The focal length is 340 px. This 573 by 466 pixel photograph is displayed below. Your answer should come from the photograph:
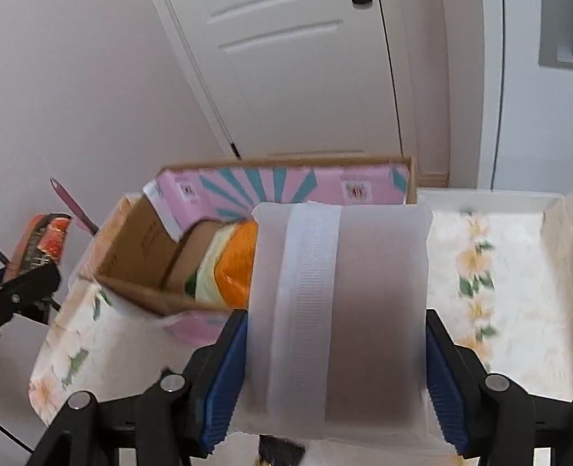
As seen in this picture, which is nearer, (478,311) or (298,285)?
(298,285)

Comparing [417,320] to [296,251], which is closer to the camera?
[417,320]

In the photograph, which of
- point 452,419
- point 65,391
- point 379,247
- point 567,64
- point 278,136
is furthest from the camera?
point 278,136

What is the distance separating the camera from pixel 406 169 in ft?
0.933

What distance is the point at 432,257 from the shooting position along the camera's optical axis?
32.3 centimetres

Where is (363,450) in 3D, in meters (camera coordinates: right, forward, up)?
(0.057, 0.228, -0.179)

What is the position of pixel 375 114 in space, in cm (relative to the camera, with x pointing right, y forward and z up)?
(32.3, 116.1, 44.3)

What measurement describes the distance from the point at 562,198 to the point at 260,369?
1.076 feet

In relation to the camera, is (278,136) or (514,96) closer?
(514,96)

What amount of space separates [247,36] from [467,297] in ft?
3.743

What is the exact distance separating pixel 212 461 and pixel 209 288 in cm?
17.0

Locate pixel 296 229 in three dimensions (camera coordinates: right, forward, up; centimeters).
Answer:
(0.4, 13.1, 0.1)

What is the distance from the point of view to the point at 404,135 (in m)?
1.195

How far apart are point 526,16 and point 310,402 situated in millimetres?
314

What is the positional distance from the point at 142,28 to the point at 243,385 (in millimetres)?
1308

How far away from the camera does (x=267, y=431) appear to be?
102 millimetres

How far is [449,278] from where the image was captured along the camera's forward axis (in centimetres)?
30.2

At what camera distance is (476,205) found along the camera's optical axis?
32.1 centimetres

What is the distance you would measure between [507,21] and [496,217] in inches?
8.28

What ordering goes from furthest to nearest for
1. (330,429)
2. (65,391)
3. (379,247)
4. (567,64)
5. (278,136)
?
(278,136)
(65,391)
(567,64)
(379,247)
(330,429)

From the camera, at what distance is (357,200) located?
0.336 m

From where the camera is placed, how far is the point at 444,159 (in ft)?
4.018

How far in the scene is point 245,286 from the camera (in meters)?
0.302
